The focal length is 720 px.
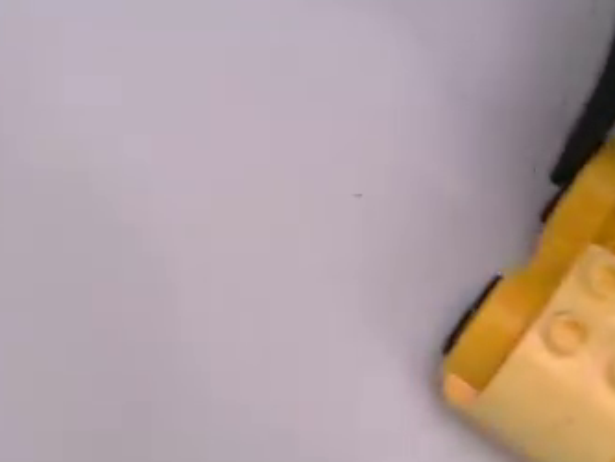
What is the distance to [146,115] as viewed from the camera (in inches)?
9.56

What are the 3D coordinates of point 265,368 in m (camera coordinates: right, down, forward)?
(-0.013, 0.041, 0.211)

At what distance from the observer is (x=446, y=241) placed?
0.224 m

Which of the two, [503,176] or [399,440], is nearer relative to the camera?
[399,440]

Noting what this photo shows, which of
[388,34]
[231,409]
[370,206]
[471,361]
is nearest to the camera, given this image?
[471,361]

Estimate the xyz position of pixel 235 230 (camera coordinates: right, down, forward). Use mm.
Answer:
(-23, 0, 227)

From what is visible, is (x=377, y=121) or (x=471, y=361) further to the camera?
(x=377, y=121)

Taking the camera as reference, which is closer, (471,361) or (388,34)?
(471,361)

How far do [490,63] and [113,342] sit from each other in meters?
0.150

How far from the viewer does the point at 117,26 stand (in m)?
0.256

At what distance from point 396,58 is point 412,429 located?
0.121 m

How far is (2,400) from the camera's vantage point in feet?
0.686

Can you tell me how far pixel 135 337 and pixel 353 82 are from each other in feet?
0.358

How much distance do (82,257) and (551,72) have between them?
0.528 feet

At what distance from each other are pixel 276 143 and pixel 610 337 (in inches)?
4.56

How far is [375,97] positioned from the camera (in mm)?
242

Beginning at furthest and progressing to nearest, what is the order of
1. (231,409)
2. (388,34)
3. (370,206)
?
(388,34)
(370,206)
(231,409)

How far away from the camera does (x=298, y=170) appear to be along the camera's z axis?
0.767ft

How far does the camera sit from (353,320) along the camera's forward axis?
8.49 inches

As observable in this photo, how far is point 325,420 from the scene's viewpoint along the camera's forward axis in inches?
8.09

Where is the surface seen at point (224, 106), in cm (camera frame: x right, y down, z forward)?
(-2.8, -4.1, 24.3)

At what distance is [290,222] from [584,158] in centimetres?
8.4

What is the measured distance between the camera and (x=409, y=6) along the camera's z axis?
25.4 centimetres
